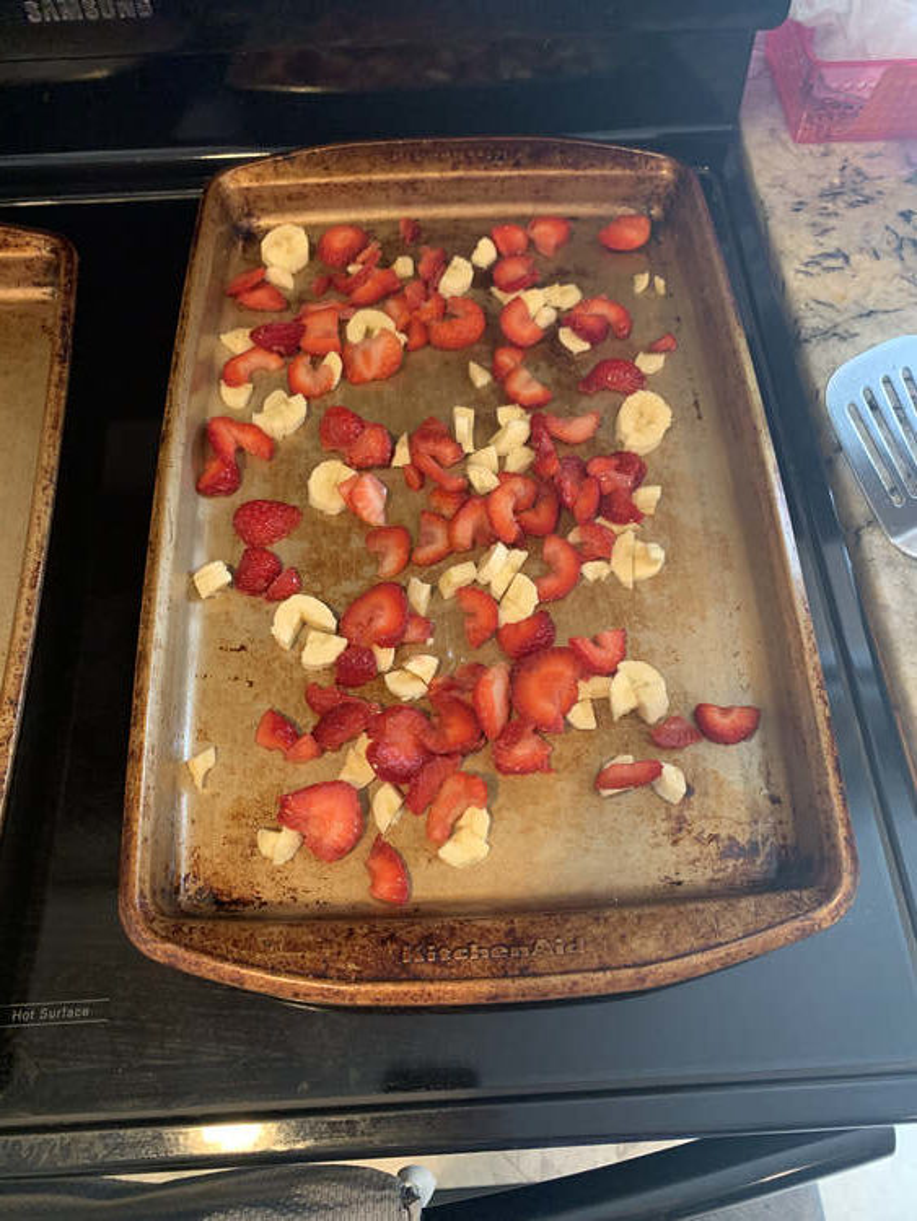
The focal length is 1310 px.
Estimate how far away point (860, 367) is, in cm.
69.6
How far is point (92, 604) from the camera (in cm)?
67.1
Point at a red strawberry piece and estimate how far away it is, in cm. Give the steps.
Location: (324, 818)
Opposite edges: (285, 793), (359, 839)
Size in pixels = sqrt((359 - 285)^2 + (839 - 793)^2) = 87 px
Physical size ≈ 4.0 cm
Depth = focal length * physical size / size in pixels = 1310 * 4.0 / 87 = 60.2 cm
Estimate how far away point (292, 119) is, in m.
0.771
